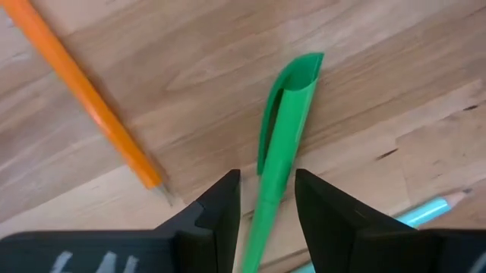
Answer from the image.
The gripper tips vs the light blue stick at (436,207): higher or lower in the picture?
Higher
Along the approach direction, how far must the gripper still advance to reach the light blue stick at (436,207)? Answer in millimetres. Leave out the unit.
9
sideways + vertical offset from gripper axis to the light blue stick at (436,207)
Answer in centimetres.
8.6 right / 2.2 down
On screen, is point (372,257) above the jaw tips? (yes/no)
No
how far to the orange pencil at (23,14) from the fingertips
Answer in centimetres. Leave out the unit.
10.8
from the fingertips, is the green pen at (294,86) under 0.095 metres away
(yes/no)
Yes
